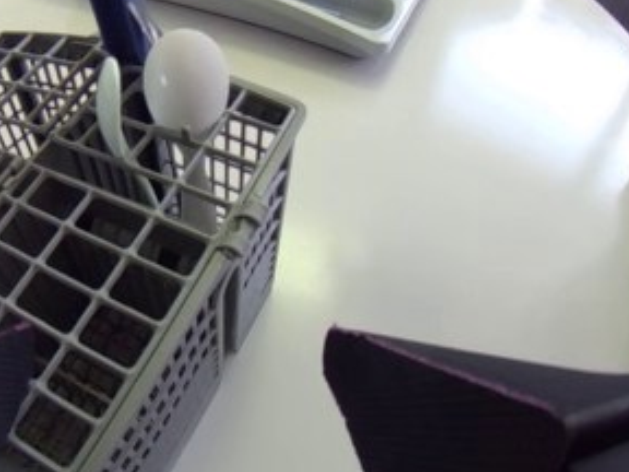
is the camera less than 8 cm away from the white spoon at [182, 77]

No.

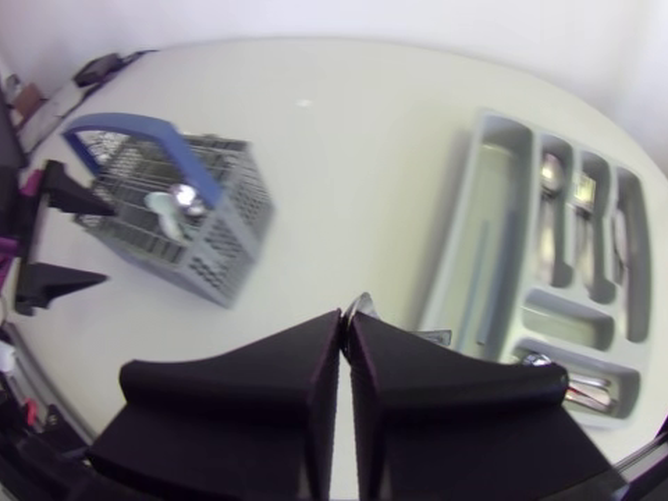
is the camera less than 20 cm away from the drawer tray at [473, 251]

No.

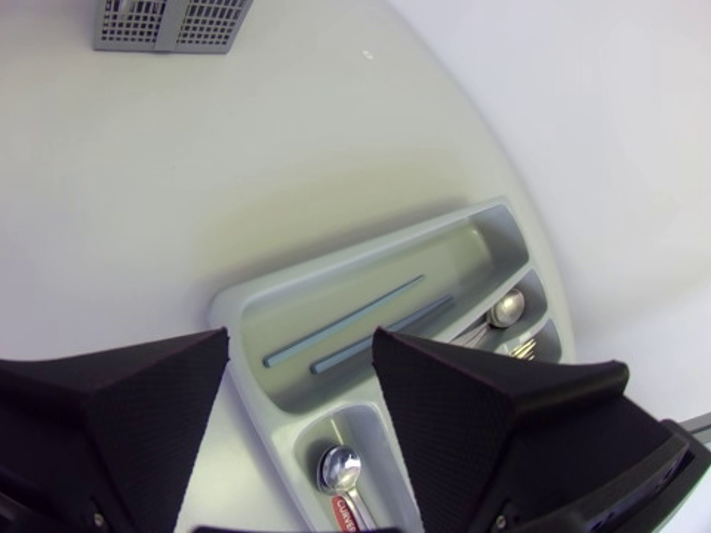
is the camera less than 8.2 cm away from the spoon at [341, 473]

No.

